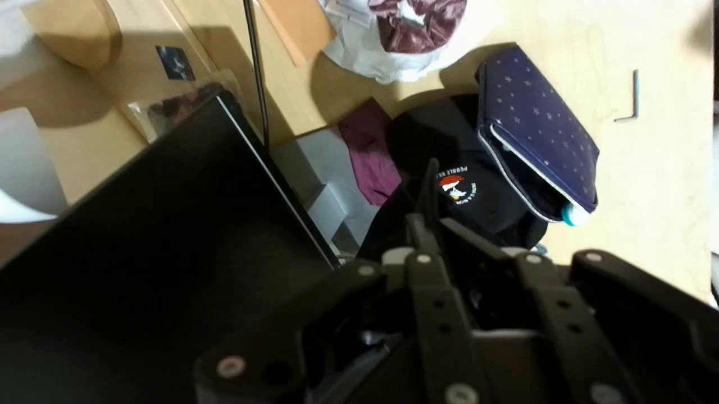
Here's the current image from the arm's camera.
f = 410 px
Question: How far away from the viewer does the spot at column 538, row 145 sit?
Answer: 403 mm

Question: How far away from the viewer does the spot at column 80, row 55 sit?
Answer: 610 mm

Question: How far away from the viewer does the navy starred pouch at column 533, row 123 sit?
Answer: 410 mm

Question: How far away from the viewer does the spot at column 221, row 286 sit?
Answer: 400 mm

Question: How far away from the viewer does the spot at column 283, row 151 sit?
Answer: 666 mm

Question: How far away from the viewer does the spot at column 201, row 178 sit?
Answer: 374 mm

